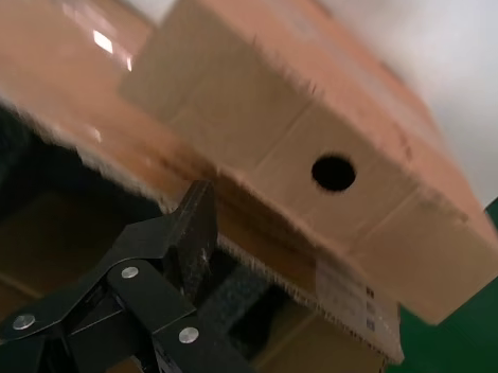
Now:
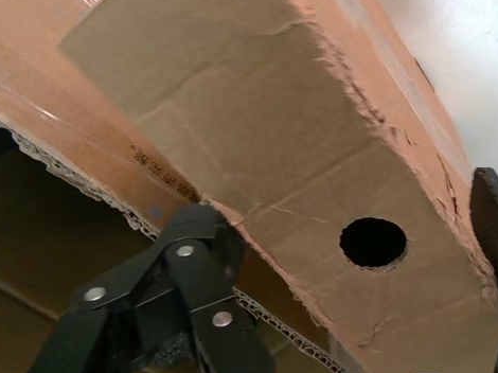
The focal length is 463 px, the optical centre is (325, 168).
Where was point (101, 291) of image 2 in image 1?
on the gripper
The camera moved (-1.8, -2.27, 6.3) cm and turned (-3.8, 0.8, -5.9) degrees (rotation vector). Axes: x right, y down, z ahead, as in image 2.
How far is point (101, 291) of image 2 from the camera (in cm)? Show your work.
Same point in image 1: it moves with the camera, so can't triangulate
Estimated depth ≈ 10.2 cm
